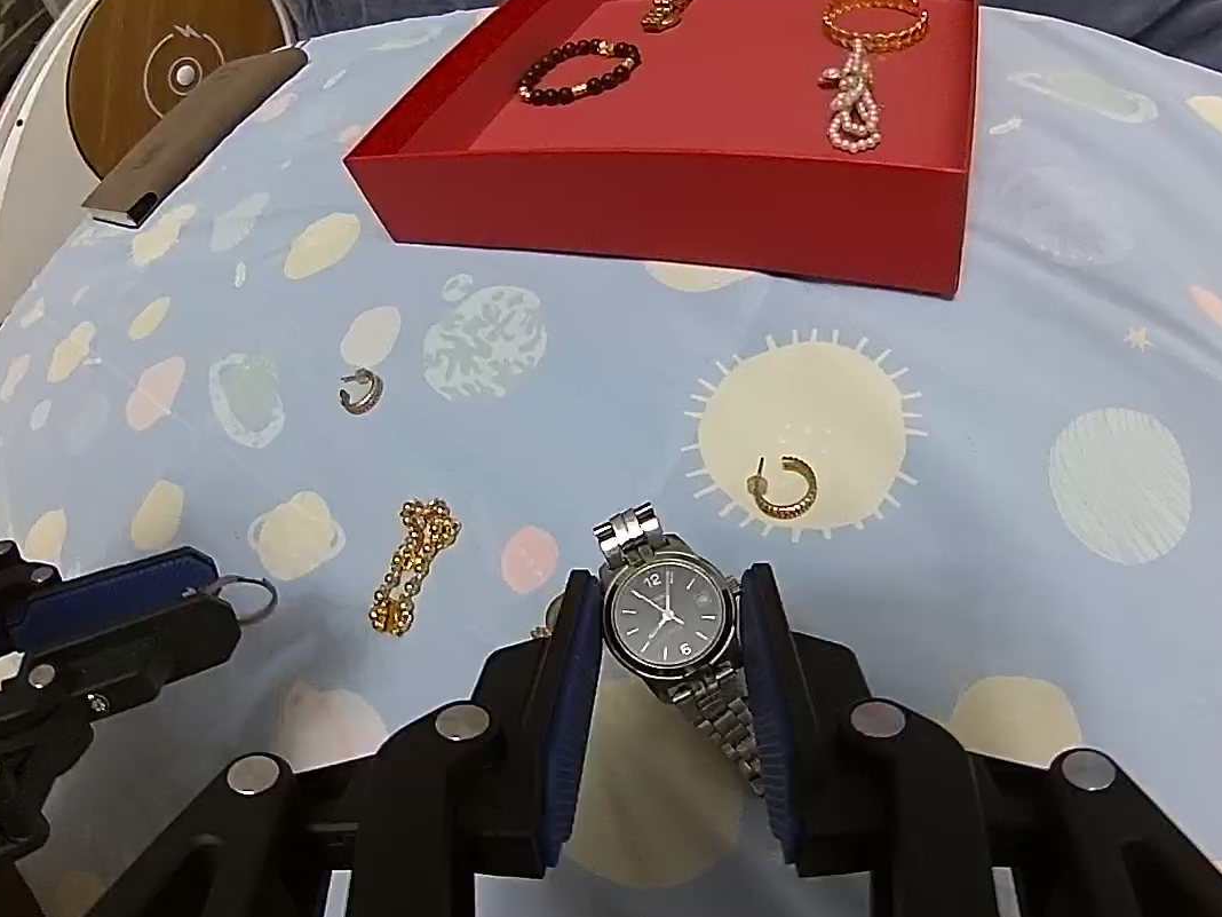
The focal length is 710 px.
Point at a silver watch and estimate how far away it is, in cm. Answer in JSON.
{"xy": [668, 603], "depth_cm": 11.8}
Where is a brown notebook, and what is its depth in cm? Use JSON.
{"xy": [173, 149], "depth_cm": 44.3}
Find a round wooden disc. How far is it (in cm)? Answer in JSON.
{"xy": [173, 20], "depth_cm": 82.7}
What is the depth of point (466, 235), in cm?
27.5
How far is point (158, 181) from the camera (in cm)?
41.9
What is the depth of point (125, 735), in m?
0.18
